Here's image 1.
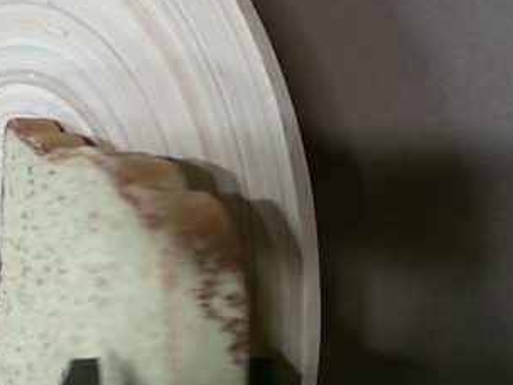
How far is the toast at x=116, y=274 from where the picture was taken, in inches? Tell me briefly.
Maybe 6 in.
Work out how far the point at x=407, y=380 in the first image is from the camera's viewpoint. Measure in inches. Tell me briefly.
I'd say 8 in.
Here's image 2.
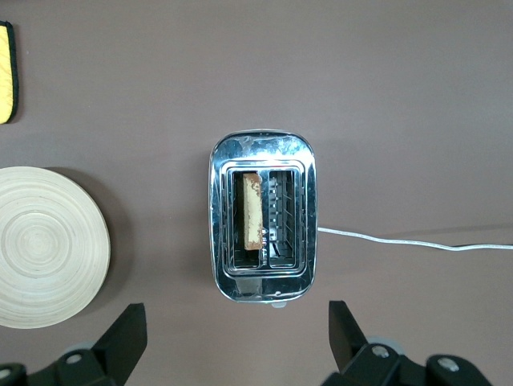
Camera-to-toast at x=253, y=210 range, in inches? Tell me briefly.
Its depth is about 18 in.
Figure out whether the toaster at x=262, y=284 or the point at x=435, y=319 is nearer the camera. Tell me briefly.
The toaster at x=262, y=284, I think.
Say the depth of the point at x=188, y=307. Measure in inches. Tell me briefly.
About 25 in from the camera.
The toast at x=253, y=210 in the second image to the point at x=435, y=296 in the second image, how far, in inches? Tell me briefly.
Approximately 19 in.
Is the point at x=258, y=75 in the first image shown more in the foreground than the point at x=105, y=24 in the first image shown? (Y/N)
Y
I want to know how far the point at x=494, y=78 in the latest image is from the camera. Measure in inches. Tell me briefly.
I'd say 25 in.
